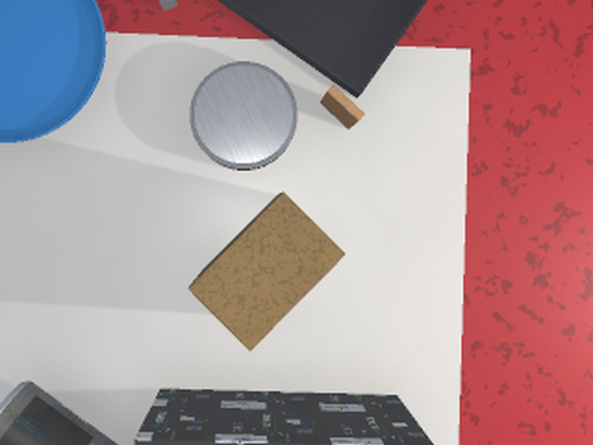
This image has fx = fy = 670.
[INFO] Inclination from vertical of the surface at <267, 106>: 90 deg
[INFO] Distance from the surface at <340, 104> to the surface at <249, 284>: 16 centimeters
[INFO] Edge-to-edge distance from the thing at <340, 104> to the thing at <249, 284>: 8 centimeters
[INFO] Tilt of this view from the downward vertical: 4 deg
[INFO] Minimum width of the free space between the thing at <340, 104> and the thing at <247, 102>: 2 centimeters
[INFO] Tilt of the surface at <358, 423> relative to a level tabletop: 90 deg
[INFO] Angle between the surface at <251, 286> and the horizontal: 0 deg
